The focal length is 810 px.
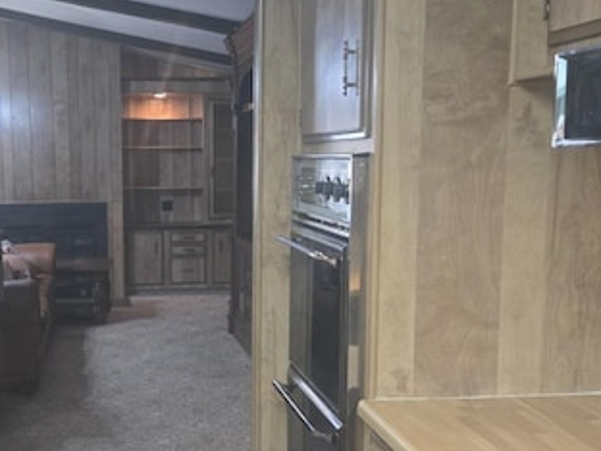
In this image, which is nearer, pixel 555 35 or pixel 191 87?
pixel 555 35

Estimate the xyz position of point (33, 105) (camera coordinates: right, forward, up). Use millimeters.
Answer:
(-2864, 8439, 1295)

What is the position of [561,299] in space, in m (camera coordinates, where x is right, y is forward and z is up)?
(0.64, 2.07, -0.19)

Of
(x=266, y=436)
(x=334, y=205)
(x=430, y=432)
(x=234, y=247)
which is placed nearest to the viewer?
(x=430, y=432)

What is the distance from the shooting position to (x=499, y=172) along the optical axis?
2039 mm

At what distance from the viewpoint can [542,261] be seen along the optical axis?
207 cm

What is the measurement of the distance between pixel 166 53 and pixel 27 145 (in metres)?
1.80

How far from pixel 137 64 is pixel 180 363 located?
4098mm

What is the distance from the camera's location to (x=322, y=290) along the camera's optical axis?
89.2 inches

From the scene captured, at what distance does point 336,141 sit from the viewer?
2248 millimetres

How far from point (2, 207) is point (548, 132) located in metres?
7.19

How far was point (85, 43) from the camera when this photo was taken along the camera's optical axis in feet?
27.9

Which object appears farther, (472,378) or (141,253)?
(141,253)

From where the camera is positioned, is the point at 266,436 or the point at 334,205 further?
the point at 266,436

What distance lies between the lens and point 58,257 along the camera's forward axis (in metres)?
8.08

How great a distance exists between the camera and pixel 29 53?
8368 millimetres

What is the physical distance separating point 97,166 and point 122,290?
1372mm

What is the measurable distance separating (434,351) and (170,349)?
15.2 ft

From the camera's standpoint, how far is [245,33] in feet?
20.0

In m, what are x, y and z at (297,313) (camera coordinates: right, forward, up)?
(-0.01, 2.54, -0.28)

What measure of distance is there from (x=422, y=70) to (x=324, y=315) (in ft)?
2.35

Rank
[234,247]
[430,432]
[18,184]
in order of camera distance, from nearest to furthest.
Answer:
1. [430,432]
2. [234,247]
3. [18,184]

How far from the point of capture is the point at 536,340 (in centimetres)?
209
